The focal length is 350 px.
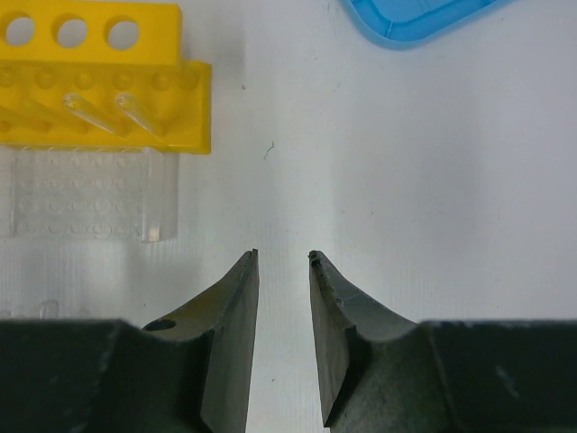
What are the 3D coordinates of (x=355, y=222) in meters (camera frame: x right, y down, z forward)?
(0.059, 0.004, 0.311)

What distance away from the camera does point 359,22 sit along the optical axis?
12.11 inches

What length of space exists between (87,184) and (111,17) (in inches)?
5.62

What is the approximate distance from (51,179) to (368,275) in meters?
0.29

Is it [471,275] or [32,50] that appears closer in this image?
[32,50]

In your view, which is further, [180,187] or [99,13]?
[180,187]

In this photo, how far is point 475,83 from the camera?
316mm

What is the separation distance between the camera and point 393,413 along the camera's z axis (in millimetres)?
47

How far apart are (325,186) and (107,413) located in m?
0.29

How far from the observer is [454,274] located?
0.31m

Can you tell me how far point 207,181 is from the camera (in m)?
0.31

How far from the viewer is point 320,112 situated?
1.019ft

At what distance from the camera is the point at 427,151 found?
31.4 cm

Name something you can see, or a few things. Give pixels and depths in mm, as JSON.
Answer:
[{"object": "blue lid", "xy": [415, 22], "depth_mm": 307}]

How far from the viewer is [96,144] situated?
0.958ft

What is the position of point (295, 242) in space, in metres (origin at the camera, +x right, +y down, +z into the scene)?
(0.006, 0.021, 0.308)

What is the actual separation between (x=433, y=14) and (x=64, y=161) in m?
0.34

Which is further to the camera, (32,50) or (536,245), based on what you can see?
(536,245)
